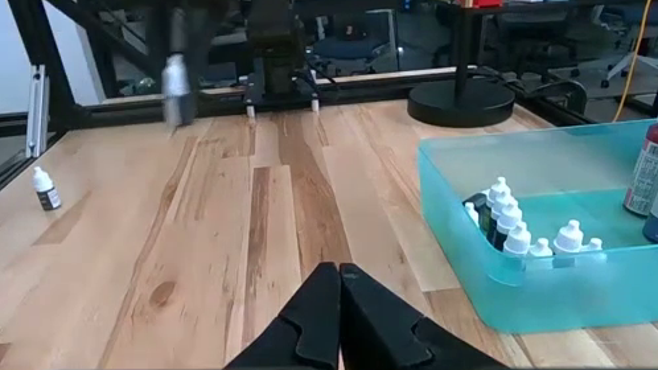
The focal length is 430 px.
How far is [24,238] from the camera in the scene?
40.6cm

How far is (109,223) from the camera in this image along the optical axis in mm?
426

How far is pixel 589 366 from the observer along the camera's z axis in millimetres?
253

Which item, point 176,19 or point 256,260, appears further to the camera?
point 256,260

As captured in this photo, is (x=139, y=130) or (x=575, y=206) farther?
(x=139, y=130)

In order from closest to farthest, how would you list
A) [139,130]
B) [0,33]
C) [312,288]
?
[312,288] → [139,130] → [0,33]

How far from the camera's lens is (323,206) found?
43.7cm

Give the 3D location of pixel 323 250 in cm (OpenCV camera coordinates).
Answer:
(-0.6, 5.7, 37.0)

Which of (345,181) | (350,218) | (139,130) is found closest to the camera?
(350,218)

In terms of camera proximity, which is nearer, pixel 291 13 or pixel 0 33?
pixel 291 13

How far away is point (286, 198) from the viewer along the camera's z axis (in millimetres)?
455

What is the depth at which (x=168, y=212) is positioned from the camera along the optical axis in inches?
17.45

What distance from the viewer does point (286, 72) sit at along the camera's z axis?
71.7cm

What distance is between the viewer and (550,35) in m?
3.423

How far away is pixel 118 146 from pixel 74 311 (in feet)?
1.230

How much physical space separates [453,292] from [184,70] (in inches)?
9.80

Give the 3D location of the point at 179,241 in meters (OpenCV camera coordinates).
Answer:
(-0.141, 0.053, 0.393)

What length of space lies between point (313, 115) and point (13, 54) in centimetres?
253.5

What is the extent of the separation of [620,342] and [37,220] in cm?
52.5

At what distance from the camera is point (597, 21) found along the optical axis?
11.165 ft

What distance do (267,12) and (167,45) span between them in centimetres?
38.4

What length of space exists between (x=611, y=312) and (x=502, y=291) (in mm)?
74

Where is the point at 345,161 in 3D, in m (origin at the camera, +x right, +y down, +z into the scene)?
(0.019, -0.028, 0.531)
